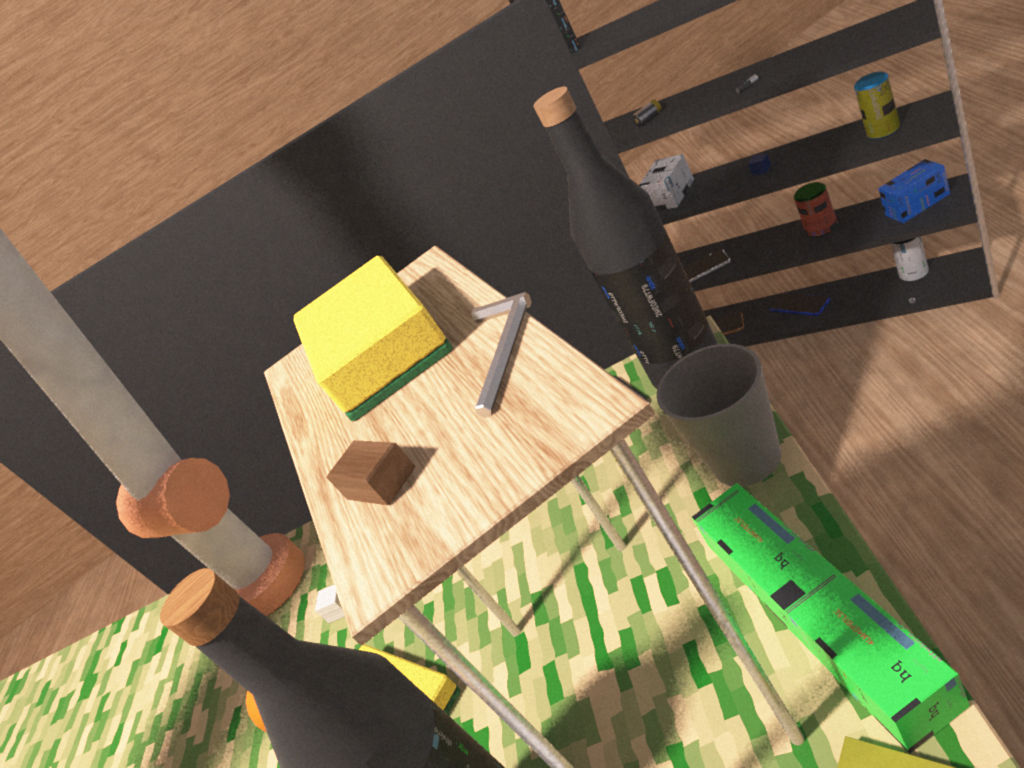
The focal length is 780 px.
What's the overall length of the box at [835, 620]?
[A] 20.3 cm
[B] 34.9 cm
Answer: A
From this photo, how wide is the box at [835, 620]?
[A] 10.7 cm
[B] 7.2 cm
[C] 4.8 cm
Answer: C
